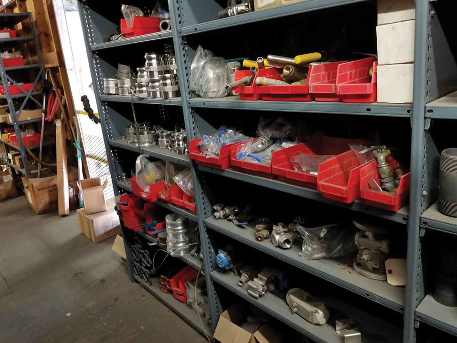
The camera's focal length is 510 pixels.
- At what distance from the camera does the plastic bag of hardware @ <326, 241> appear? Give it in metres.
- Depth: 2.034m.
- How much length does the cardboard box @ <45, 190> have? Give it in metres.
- I'd guess 0.529m.
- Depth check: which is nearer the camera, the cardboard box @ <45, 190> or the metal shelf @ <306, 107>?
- The metal shelf is closer to the camera.
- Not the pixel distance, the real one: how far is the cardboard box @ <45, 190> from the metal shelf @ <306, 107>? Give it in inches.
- Roughly 142.5in in a straight line.
